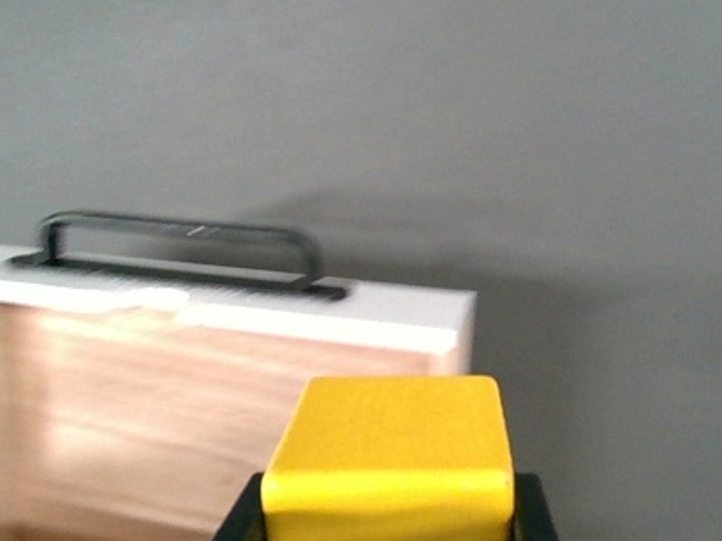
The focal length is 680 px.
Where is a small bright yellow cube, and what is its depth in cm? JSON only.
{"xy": [388, 490], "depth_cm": 13.1}
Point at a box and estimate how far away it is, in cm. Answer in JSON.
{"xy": [101, 411], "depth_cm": 46.1}
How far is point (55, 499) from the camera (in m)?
0.486
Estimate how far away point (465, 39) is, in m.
0.450
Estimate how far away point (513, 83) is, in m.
0.453
